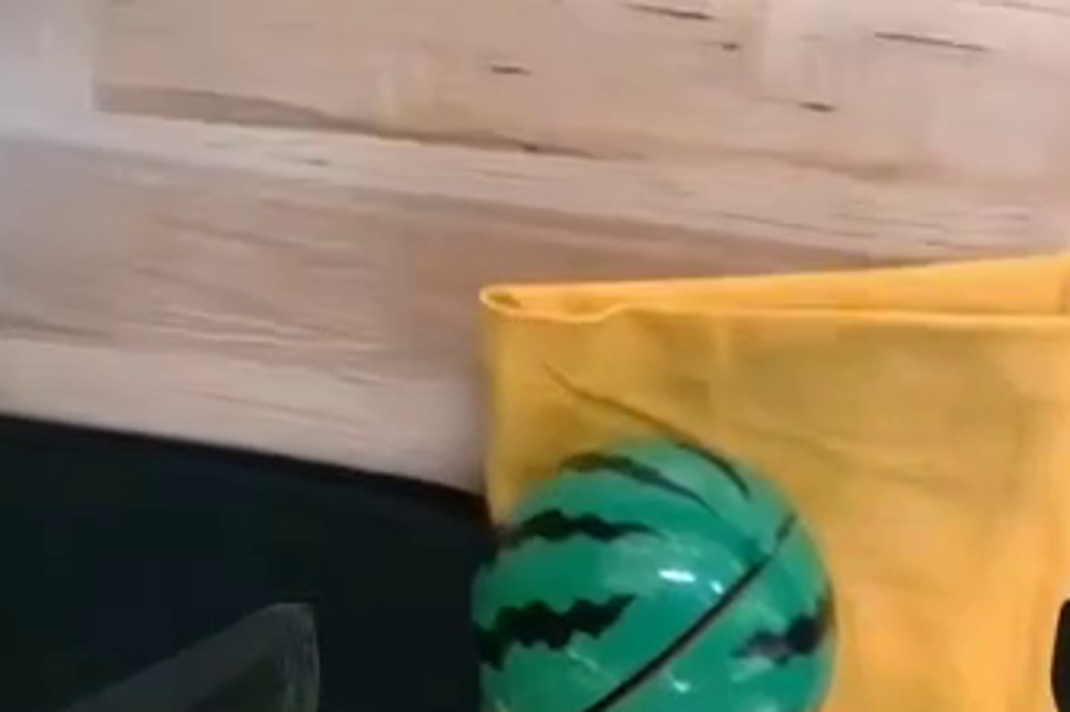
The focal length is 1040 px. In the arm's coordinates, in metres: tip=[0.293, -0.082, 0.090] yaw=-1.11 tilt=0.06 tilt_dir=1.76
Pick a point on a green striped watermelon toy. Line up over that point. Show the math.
Green striped watermelon toy: at (656, 611)
Where the gripper would land: (690, 459)
Offset right in the picture ≈ -0.005 m
Offset up in the picture ≈ -0.017 m
Picture right, in the arm's axes = (cos(yaw), sin(yaw)) = (cos(-1.11), sin(-1.11)) = (0.445, -0.896)
Picture up, in the arm's axes = (-sin(yaw), cos(yaw)) = (0.896, 0.445)
Move = offset right * picture right + offset up * picture up = -0.005 * (0.445, -0.896) + (-0.017) * (0.896, 0.445) = (-0.017, -0.003) m
Goal = tip + move = (0.293, -0.082) + (-0.017, -0.003) = (0.276, -0.085) m
Length of the move = sqrt((-0.017)^2 + (-0.003)^2) = 0.017 m
Lined up already (within 0.02 m)? 0.017 < 0.02, so yes
